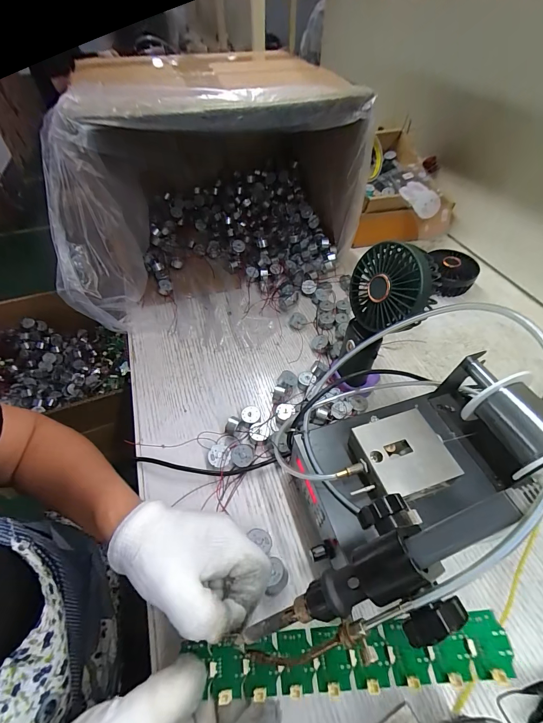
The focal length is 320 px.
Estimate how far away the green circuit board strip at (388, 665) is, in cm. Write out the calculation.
Edge pixels: (206, 670), (510, 644)
Actual size ≈ 18.3 cm
Apparent size = √((510 - 206)² + (670 - 644)²) = 305 px
Depth = focal length · actual size / apparent size = 320 · 18.3 / 305 = 19.2 cm
